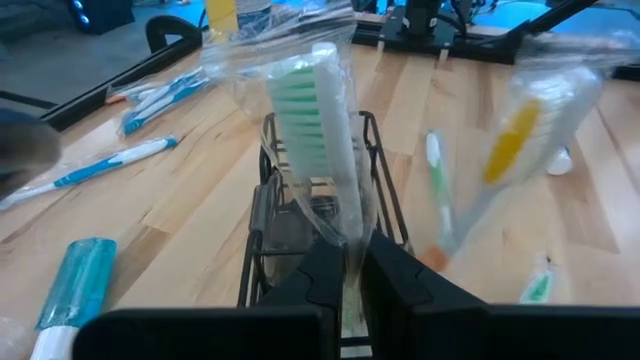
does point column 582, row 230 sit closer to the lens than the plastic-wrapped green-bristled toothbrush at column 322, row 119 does No
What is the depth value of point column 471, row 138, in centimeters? Along the camera's viewing axis, point column 471, row 138 is 37.7 cm out.
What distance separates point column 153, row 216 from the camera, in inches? Point column 153, row 216 has a depth from the camera of 11.3 in.
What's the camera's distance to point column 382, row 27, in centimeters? The camera sees point column 382, row 27 at a depth of 57.9 cm.
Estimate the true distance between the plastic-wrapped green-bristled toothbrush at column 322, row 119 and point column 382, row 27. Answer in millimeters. The straight-line distance between the plastic-wrapped green-bristled toothbrush at column 322, row 119 and point column 382, row 27 is 586 mm.
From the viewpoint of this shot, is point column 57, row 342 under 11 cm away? No
